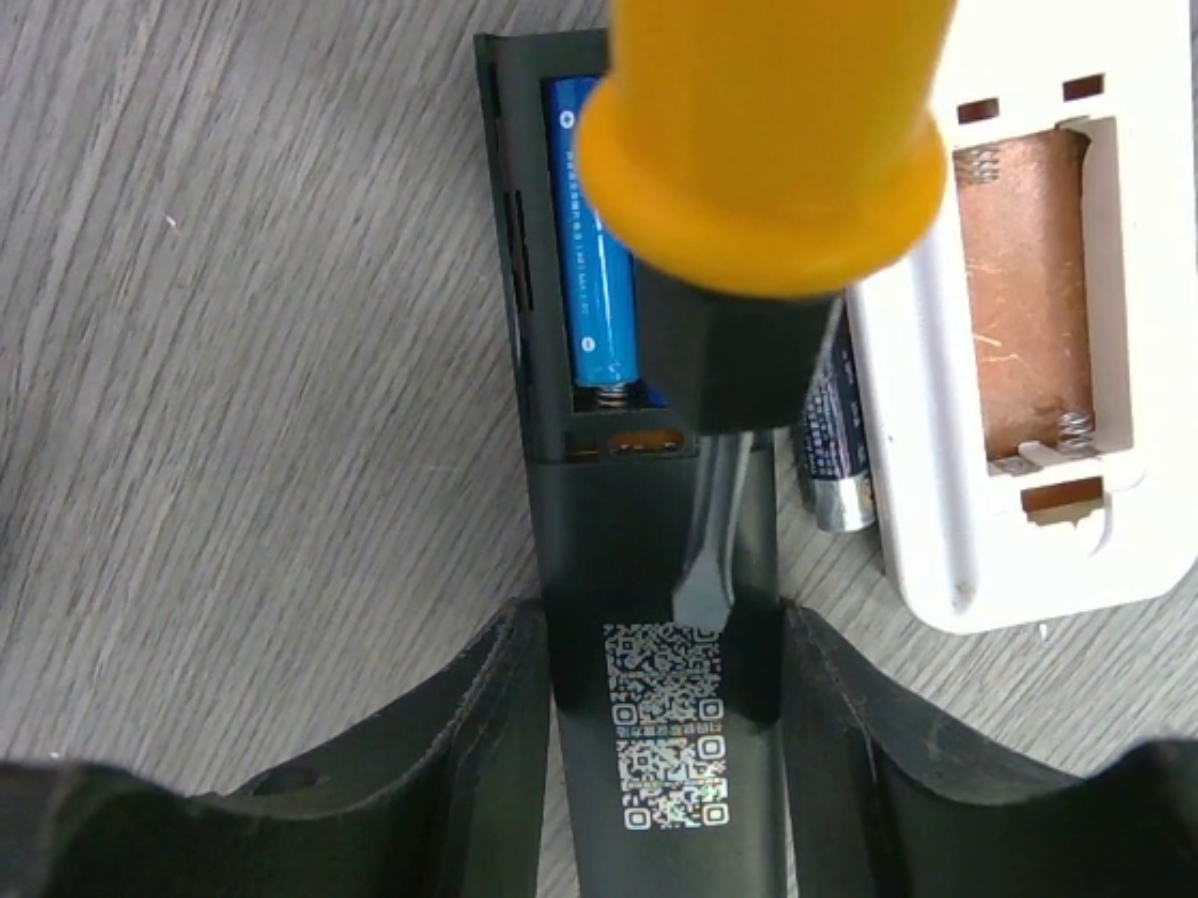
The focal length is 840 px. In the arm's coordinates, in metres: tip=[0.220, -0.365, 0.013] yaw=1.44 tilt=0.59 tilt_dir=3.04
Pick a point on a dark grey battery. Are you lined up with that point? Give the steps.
Dark grey battery: at (828, 437)
Spot straight below the gripper: (667, 620)
Error right in the image ≈ 0.026 m
Error up in the image ≈ 0.035 m
Image right, in the arm's axes = (cos(yaw), sin(yaw)) = (cos(1.44), sin(1.44)) = (0.130, 0.991)
Image up, in the arm's axes = (-sin(yaw), cos(yaw)) = (-0.991, 0.130)
Move = error right × image right + error up × image up = 0.026 × (0.130, 0.991) + 0.035 × (-0.991, 0.130) = (-0.031, 0.030) m
Goal = tip + move = (0.220, -0.365) + (-0.031, 0.030) = (0.189, -0.335) m
Length of the move = √((-0.031)² + 0.030²) = 0.043 m
Lined up (within 0.02 m)? 0.043 ≥ 0.02, so no
